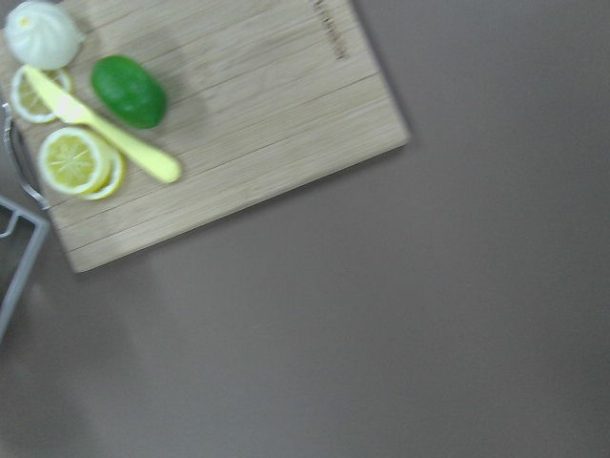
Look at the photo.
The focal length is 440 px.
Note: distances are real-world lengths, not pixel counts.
Question: Say how far point <306, 156> is from point <169, 338>.
Answer: 0.211 meters.

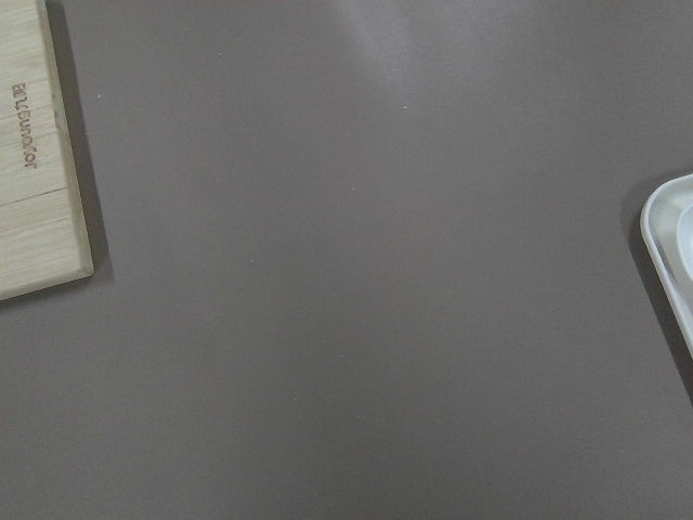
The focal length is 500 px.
Question: Say how far point <355, 346> is from point <413, 237>.
Answer: 0.089 meters.

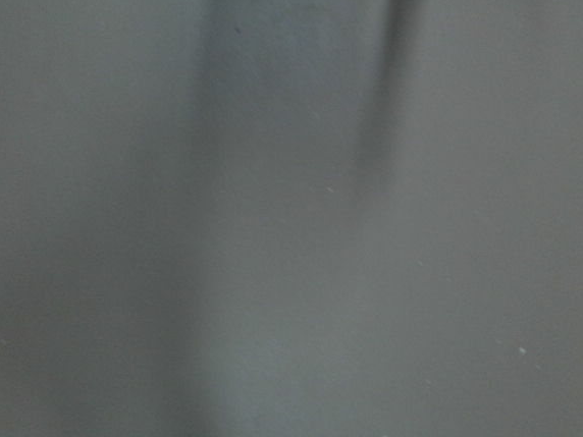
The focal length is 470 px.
Question: Say how far point <172, 7> is from point <549, 291>.
Answer: 0.330 meters.

